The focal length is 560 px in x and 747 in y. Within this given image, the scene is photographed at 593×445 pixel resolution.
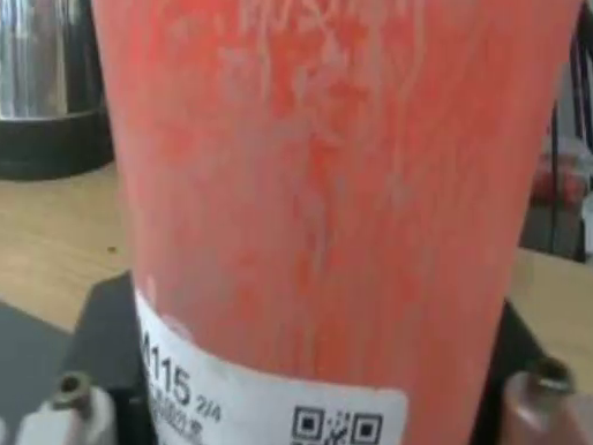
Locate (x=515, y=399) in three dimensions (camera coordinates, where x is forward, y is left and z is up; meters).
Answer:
(0.100, -0.037, -0.023)

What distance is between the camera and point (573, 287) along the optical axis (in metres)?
0.42

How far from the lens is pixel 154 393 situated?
0.09 m

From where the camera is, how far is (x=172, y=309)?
0.247ft

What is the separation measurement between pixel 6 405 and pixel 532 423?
0.24 m

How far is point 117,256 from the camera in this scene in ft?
1.28

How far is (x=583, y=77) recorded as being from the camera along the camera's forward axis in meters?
2.29

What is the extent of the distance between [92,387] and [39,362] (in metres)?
0.22

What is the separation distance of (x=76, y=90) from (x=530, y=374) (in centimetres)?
46.1

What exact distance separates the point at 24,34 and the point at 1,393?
0.28m

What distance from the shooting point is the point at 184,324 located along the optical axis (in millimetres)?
75

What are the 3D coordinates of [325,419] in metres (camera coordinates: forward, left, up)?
(0.073, -0.004, -0.019)

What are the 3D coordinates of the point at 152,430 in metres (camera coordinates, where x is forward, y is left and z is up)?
(0.095, 0.025, -0.027)

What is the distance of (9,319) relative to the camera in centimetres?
31.1

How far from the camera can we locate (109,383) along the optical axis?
0.10 m

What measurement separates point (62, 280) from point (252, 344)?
319mm

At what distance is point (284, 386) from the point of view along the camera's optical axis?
0.07 metres
